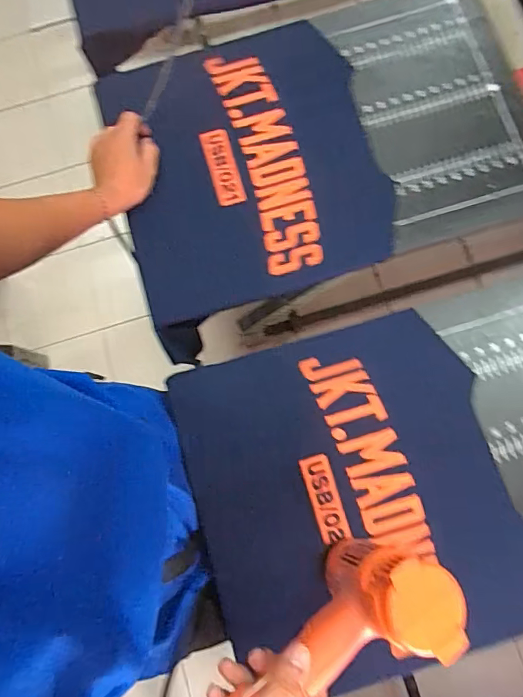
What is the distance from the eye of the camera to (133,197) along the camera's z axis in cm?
62.8

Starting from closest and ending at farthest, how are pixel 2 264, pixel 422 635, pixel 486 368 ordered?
pixel 422 635 → pixel 2 264 → pixel 486 368

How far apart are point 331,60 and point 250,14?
0.198m

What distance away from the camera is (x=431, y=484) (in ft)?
1.822

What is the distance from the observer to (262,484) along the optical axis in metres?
0.578

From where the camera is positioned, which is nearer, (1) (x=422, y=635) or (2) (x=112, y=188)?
(1) (x=422, y=635)

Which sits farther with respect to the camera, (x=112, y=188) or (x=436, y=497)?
(x=112, y=188)

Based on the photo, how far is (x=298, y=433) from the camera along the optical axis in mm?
582

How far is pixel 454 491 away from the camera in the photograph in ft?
1.816

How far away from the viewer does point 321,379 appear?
0.587 metres

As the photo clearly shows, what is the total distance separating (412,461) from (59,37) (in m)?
2.304

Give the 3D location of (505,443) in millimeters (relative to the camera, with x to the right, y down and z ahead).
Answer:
(302, 118, 563)

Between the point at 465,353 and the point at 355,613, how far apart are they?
0.359 metres

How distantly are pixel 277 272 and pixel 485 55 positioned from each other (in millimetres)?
473

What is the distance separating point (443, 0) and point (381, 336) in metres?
0.535

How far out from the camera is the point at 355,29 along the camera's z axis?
0.693m

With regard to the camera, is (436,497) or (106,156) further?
(106,156)

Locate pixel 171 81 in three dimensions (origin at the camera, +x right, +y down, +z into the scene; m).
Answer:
(-0.139, -0.412, 0.701)

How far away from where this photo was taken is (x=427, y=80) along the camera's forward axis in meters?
0.670

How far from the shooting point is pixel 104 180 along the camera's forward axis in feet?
2.025

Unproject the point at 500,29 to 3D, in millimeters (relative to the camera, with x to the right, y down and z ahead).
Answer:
(361, -482, 687)

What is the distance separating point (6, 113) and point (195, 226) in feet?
6.492

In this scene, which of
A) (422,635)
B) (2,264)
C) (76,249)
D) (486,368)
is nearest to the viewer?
(422,635)
